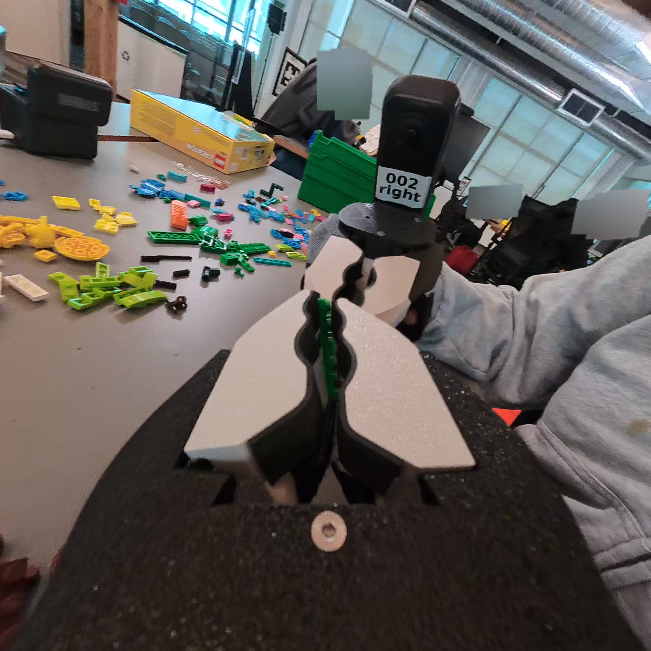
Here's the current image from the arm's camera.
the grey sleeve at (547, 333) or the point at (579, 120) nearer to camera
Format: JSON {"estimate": "grey sleeve at (547, 333)"}
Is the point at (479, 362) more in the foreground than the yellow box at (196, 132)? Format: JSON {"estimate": true}
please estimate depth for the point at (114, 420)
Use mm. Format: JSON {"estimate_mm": 151}
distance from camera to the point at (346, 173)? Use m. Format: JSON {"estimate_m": 0.610}
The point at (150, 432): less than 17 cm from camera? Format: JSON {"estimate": true}
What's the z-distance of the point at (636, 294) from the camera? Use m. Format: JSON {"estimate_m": 0.256}
